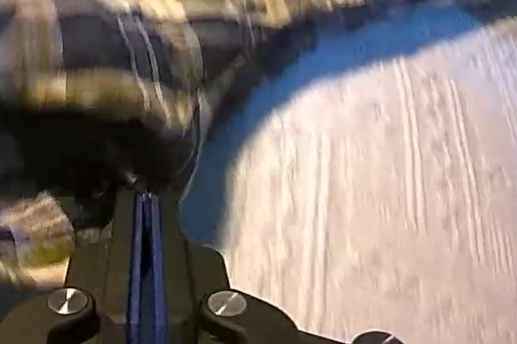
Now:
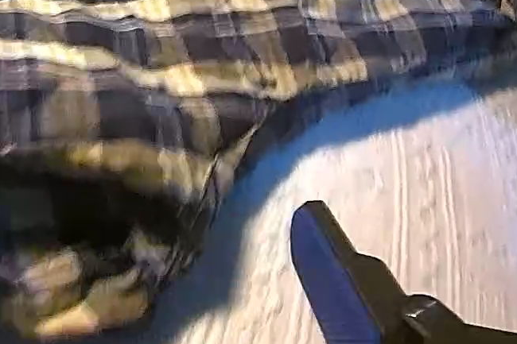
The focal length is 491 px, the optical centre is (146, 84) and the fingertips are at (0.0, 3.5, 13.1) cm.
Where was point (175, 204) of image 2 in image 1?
[156, 140]
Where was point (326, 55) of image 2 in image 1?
out of view
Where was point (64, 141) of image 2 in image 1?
[24, 74]
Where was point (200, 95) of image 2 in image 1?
[181, 20]
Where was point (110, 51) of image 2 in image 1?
out of view
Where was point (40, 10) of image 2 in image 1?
out of view
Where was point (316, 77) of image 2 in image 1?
[308, 0]
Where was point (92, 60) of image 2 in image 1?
out of view
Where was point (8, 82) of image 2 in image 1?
out of view
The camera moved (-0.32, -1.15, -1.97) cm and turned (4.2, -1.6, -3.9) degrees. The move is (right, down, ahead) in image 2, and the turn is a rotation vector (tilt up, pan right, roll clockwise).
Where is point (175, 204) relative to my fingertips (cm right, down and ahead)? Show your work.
In image 1: (156, 140)
Lens distortion: too large to triangulate
Depth ≈ 13.9 cm
Right of the camera = (x − centre x) × depth / focal length = (175 − 146) × 13.9 / 491 = 0.8 cm
Down from the camera = (y − centre y) × depth / focal length = (204 − 84) × 13.9 / 491 = 3.4 cm
Offset = (right, down, depth) − fingertips = (0.8, 3.4, 13.9) − (0.0, 3.5, 13.1) = (0.8, -0.1, 0.8) cm
Between the fingers? maybe
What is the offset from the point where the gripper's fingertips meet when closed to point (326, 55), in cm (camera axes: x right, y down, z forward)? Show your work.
In image 1: out of view, so can't triangulate
Depth ≈ 19.3 cm
Right of the camera ≈ 7.4 cm
Down from the camera ≈ -1.2 cm
Offset = (right, down, depth) − fingertips = (7.4, -1.2, 19.3) − (0.0, 3.5, 13.1) = (7.4, -4.7, 6.2) cm
Between the fingers? no
